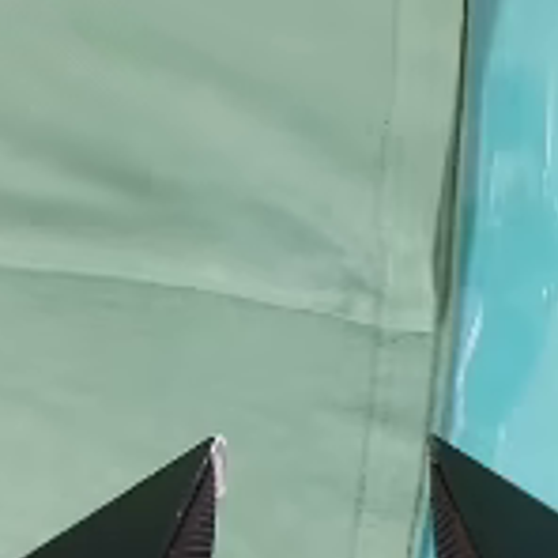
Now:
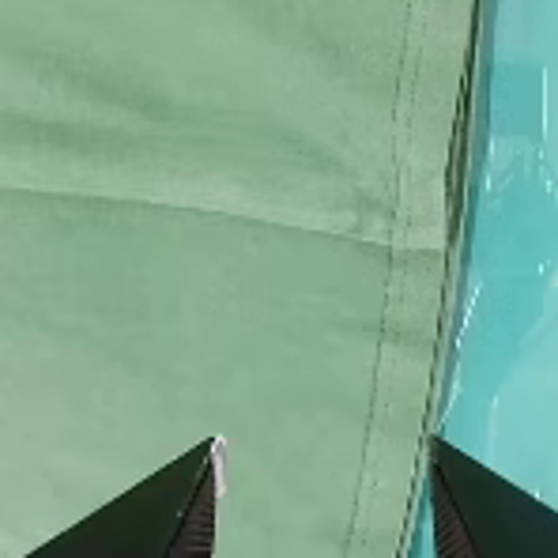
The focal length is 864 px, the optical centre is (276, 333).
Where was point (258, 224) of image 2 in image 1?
[248, 303]
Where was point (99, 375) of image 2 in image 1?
[94, 449]
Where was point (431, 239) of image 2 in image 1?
[419, 321]
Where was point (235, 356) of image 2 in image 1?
[227, 431]
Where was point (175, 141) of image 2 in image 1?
[166, 223]
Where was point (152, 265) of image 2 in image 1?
[145, 343]
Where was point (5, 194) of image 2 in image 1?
[2, 273]
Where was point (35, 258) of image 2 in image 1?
[31, 335]
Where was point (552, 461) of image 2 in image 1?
hidden
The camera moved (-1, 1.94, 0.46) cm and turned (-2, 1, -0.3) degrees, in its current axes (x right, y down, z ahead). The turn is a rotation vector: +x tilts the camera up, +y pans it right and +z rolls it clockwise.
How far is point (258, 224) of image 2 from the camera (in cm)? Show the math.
Match in image 1: (248, 303)
Lens distortion: small
Without the rotation = (248, 303) rotated by (2, -1, 0.3) degrees = (233, 273)
Shift in y = 273 − 224 = 49 px
Pixels from centre = 273 − 333 = -60 px
Depth = (focal length × move down − pixels from centre × move ahead) / shift = (864 × 1.94 − (-60) × 0.46) / 49 = (1676.16 − (-27.6)) / 49 = 1703.76 / 49 = 34.8 cm
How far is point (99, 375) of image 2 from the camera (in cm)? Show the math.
Match in image 1: (94, 449)
Lens distortion: small
Without the rotation = (94, 449) rotated by (2, -1, 0.3) degrees = (78, 418)
Shift in y = 418 − 375 = 43 px
Pixels from centre = 418 − 333 = 85 px
Depth = (focal length × move down − pixels from centre × move ahead) / shift = (864 × 1.94 − 85 × 0.46) / 43 = (1676.16 − 39.1) / 43 = 1637.06 / 43 = 38.1 cm
